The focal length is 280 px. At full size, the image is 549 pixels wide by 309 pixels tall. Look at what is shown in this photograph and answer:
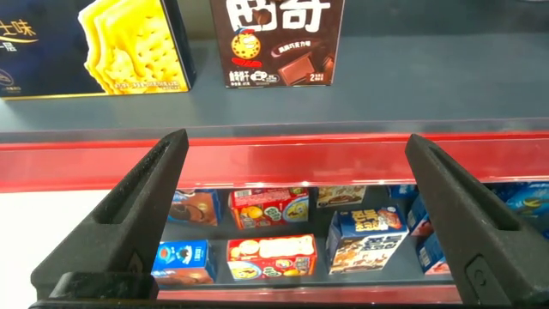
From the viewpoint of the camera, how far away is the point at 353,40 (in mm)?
284

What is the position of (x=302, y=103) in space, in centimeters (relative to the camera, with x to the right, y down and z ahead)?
(2.2, -4.3, 22.3)

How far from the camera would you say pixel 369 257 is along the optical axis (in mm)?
516

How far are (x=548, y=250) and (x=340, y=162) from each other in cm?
13.8

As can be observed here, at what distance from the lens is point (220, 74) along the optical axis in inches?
9.79

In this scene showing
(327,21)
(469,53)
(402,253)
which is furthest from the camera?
(402,253)

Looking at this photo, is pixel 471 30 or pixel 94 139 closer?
pixel 94 139

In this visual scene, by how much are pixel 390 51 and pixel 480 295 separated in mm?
246

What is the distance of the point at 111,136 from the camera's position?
0.217 meters

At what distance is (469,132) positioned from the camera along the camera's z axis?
0.212 m

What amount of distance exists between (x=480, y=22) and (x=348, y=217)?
0.318 metres

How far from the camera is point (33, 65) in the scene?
0.219 meters

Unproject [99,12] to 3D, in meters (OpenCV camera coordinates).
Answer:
(-0.119, -0.099, 0.189)

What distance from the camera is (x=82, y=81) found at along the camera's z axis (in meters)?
0.230

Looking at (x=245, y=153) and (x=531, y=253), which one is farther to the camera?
(x=245, y=153)

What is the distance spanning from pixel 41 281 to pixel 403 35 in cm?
33.4

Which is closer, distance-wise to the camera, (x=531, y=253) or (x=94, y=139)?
(x=531, y=253)

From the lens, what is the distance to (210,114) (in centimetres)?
21.7

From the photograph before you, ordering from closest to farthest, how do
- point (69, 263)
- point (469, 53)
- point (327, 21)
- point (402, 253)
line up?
point (69, 263)
point (327, 21)
point (469, 53)
point (402, 253)

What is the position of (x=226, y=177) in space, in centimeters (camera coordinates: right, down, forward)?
(-3.5, 1.4, 20.7)

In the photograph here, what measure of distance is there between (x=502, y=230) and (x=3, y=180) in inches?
11.80

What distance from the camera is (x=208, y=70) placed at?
253mm

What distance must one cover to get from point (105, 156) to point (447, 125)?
25.9cm
